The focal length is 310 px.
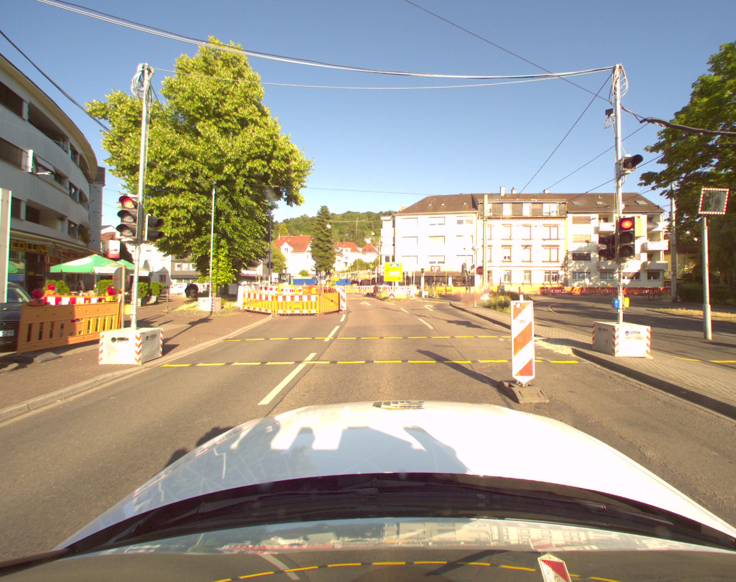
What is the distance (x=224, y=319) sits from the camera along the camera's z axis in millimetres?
13932

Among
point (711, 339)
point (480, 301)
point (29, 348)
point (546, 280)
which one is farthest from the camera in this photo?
point (546, 280)

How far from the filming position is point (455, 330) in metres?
9.92

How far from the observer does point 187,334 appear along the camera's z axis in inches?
401

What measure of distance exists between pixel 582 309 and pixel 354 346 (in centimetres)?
1723

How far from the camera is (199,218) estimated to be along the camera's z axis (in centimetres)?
1659

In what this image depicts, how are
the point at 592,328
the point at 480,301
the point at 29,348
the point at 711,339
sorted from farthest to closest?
the point at 480,301 > the point at 711,339 > the point at 29,348 > the point at 592,328

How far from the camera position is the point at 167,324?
12.2 meters

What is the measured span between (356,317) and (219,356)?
24.7 feet

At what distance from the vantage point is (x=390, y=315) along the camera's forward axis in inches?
605

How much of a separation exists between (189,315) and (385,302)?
532 inches

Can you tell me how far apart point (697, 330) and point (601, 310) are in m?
8.52

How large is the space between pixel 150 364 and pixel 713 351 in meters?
12.6

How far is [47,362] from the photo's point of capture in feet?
22.1

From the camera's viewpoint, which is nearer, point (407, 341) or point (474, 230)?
point (407, 341)

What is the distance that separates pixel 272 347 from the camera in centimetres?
800

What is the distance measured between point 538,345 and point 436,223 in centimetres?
4274

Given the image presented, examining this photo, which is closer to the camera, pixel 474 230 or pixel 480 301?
pixel 480 301

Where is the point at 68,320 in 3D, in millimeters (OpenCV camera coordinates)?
(-6661, 633, 7698)

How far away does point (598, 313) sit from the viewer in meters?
16.3

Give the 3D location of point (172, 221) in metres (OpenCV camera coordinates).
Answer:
(-8.68, -3.07, 14.89)

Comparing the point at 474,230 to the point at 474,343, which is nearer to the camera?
the point at 474,343

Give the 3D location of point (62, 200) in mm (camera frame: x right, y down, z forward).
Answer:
(-19746, -5885, 22205)
